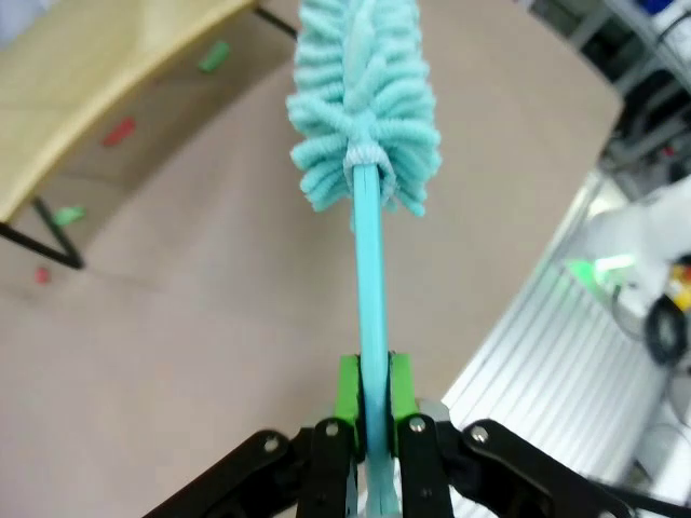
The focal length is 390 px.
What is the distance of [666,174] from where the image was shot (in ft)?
5.50

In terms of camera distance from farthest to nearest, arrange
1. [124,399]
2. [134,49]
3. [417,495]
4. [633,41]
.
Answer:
[633,41]
[124,399]
[134,49]
[417,495]

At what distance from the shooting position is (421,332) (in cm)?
41.9

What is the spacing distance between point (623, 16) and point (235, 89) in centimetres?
156.5

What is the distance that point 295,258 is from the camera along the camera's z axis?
0.41 metres

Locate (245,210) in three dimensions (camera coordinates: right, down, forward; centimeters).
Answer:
(-11.5, -6.0, 41.3)

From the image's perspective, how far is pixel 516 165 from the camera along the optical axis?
0.49 meters

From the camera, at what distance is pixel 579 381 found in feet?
1.95

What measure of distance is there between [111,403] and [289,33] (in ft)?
1.66

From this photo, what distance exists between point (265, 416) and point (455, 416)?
0.31 meters

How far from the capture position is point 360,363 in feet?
0.45

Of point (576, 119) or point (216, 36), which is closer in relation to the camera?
point (216, 36)

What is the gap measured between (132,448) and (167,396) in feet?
0.25

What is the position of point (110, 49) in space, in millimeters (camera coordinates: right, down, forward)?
(-207, -187, 255)

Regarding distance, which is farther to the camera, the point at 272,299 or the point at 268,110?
the point at 268,110

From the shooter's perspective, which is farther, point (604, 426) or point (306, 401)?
point (604, 426)

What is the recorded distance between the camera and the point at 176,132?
0.42m

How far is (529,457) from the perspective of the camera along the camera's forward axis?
8.5 cm

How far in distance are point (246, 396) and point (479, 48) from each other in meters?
0.58

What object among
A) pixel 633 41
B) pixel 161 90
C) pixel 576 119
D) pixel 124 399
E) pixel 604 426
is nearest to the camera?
pixel 124 399

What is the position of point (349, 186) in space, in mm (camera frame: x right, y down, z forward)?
(-1, -31, 151)

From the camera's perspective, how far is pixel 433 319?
16.70 inches

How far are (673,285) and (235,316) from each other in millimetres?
788
